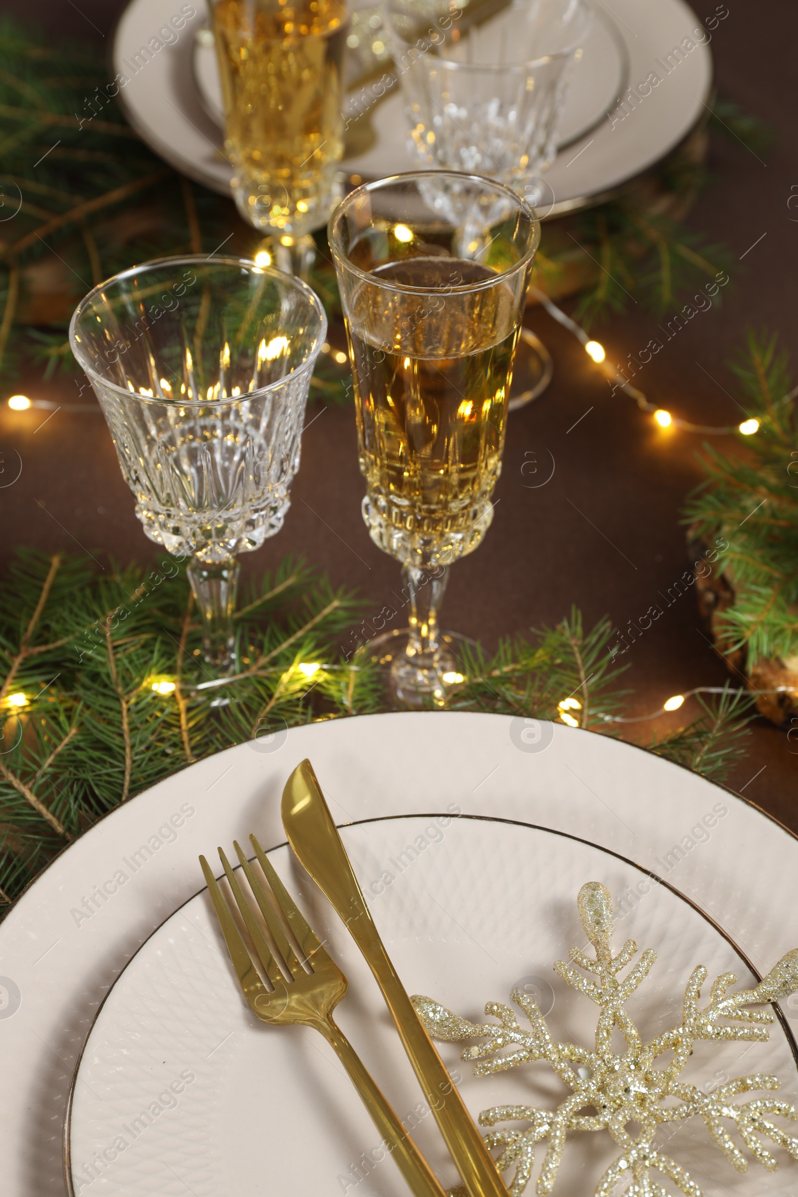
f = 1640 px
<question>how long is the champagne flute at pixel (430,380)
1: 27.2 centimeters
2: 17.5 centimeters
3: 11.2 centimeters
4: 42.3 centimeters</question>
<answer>2</answer>
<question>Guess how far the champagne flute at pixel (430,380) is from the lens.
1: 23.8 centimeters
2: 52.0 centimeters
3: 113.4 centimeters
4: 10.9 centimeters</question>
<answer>2</answer>
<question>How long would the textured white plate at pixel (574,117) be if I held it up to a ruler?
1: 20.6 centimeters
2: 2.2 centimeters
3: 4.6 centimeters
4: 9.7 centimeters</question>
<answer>1</answer>
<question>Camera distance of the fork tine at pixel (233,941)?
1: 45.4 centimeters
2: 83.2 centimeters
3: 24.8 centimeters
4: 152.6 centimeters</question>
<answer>1</answer>
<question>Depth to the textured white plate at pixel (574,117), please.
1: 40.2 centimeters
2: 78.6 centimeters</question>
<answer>2</answer>
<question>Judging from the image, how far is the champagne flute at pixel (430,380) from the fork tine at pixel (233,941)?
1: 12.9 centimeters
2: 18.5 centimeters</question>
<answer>2</answer>
